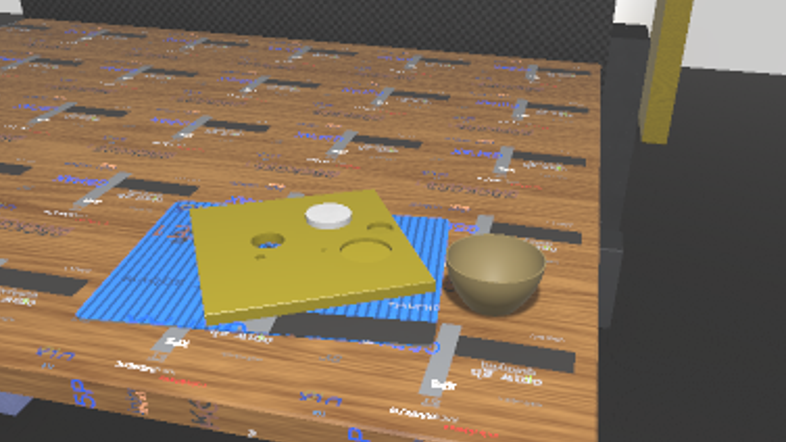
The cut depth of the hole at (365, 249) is 0.4 centimeters.
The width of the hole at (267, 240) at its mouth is 3.1 centimeters.
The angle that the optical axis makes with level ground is 27°.
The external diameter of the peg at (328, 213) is 4.3 centimeters.
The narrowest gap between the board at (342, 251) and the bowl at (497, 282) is 1.6 centimeters.
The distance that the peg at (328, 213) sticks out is 0.6 centimeters.
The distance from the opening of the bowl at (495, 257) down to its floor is 3.9 centimeters.
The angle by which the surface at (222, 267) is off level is 0°.
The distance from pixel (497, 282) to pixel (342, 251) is 16.8 centimeters.
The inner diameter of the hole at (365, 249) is 4.6 centimeters.
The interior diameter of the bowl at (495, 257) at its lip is 7.8 centimeters.
